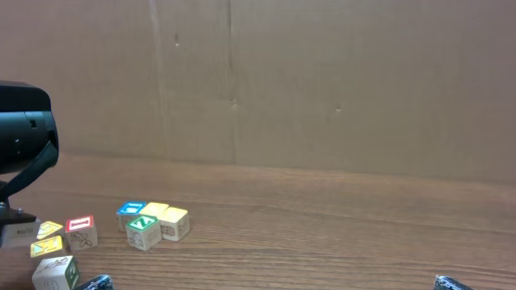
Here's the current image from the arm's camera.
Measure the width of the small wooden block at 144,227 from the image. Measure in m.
approx. 0.040 metres
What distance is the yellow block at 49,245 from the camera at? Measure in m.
approx. 0.366 metres
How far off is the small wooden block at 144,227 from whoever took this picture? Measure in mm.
approx. 398 millimetres
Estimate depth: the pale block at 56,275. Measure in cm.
approx. 32.5 centimetres
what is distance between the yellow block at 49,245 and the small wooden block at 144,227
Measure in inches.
approx. 4.0 inches
